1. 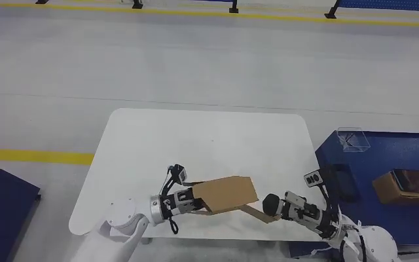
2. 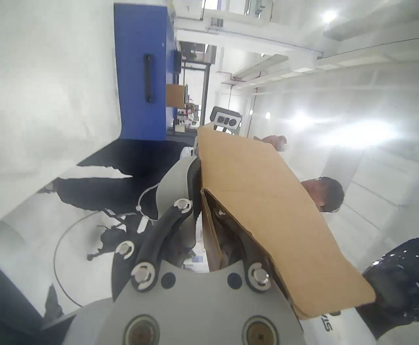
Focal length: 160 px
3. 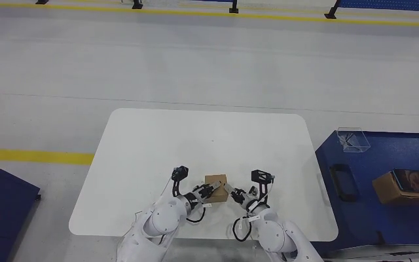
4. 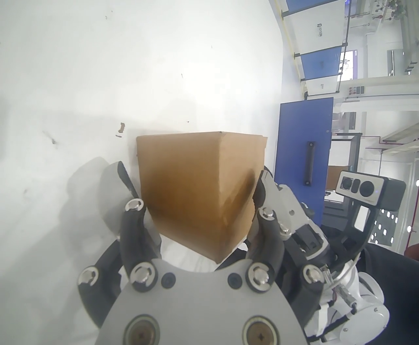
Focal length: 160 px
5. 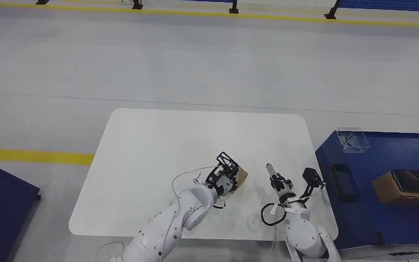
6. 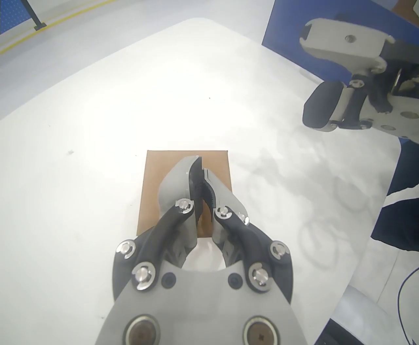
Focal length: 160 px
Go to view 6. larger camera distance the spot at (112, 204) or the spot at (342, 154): spot at (342, 154)
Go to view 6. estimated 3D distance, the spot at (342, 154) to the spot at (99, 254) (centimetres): 40
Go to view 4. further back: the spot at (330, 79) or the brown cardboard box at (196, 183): spot at (330, 79)
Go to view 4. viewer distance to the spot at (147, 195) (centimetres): 13
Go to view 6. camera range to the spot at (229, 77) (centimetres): 32
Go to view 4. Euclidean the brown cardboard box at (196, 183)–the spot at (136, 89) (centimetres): 10
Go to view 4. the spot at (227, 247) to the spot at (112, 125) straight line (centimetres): 12
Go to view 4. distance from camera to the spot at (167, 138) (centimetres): 11
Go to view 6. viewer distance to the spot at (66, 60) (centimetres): 142
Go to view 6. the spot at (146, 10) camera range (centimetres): 178
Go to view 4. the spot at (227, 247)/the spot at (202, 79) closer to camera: spot at (227, 247)
